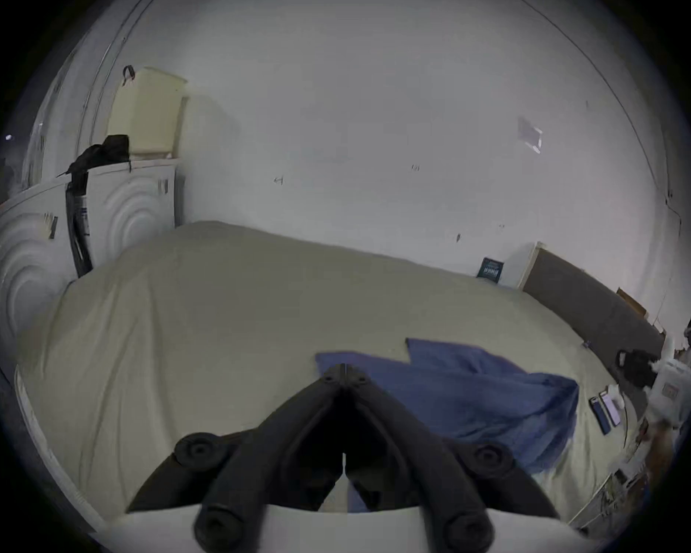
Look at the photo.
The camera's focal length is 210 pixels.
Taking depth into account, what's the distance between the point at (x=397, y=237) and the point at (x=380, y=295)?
20.3 inches.
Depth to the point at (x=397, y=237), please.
40.8 inches.
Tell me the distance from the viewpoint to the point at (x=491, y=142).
31.1 inches.
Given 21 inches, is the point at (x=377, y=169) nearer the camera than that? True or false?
False.
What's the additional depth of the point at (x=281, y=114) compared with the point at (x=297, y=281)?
7.8 inches.
